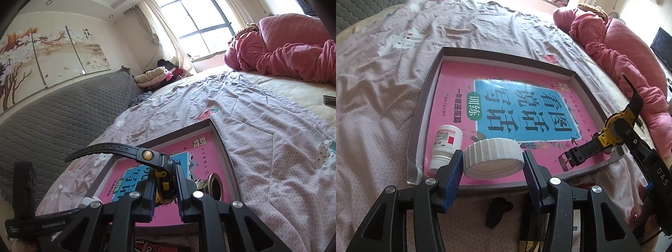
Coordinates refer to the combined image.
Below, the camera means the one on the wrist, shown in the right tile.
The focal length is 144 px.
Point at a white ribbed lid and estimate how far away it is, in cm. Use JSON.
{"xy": [493, 157], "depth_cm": 9.1}
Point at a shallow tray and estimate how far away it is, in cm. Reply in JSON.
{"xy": [508, 61], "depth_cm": 26.4}
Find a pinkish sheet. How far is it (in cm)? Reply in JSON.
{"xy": [380, 101], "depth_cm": 16.1}
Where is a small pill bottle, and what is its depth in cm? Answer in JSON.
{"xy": [445, 145], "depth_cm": 12.1}
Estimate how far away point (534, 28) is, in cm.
56.4
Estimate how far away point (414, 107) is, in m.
0.168
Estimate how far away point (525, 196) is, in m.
0.137
